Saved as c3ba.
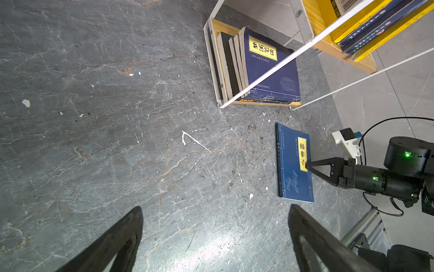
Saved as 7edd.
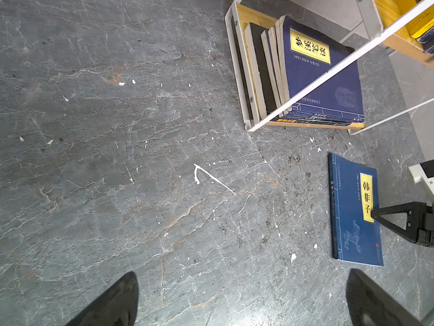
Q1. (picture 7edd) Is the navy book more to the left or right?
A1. right

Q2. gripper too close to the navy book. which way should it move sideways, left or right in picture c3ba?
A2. left

